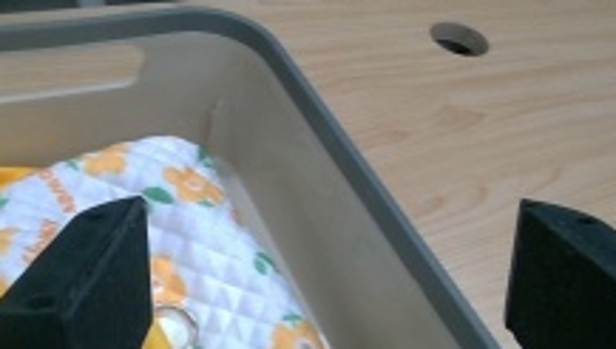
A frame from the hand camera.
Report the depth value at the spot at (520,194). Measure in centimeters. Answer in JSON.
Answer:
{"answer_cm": 38.8}
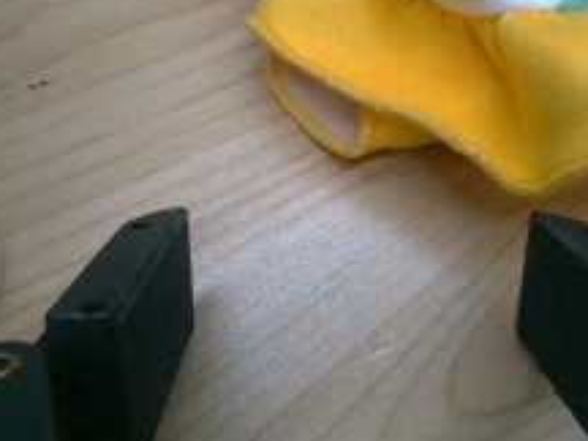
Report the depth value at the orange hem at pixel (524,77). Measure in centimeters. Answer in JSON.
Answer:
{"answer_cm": 10.2}
